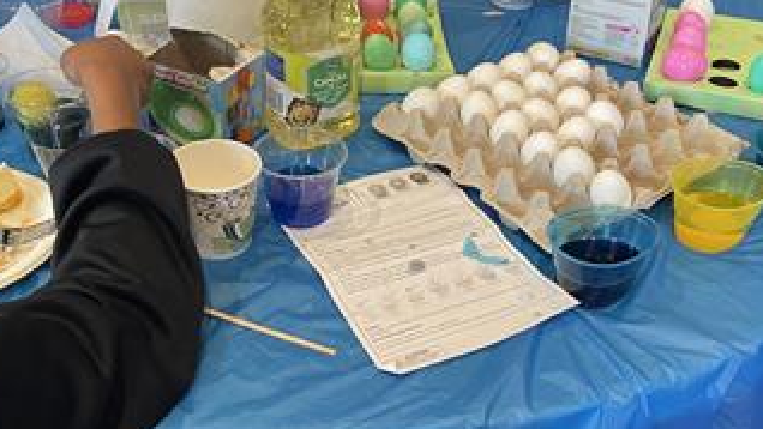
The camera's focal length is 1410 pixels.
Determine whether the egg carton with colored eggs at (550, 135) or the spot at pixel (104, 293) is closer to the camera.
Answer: The spot at pixel (104, 293) is closer.
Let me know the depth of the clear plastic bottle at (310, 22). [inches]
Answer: 56.7 inches.
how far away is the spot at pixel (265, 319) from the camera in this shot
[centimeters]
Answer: About 120.8 centimeters from the camera.
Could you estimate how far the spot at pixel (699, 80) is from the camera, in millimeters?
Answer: Approximately 1496 millimeters.
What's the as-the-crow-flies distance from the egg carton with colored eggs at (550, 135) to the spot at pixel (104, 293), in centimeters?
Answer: ~46.1 centimeters
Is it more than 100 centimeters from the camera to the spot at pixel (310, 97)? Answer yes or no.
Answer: Yes.
